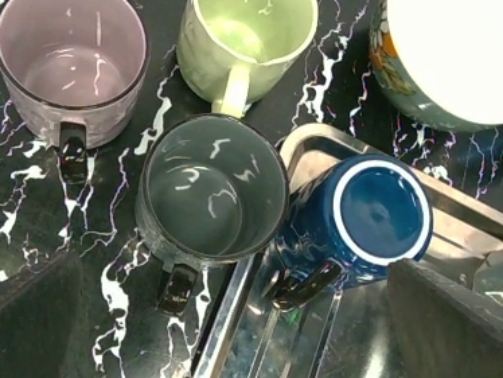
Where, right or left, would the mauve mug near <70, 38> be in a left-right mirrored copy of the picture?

Right.

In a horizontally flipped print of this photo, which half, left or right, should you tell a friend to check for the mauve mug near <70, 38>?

Right.

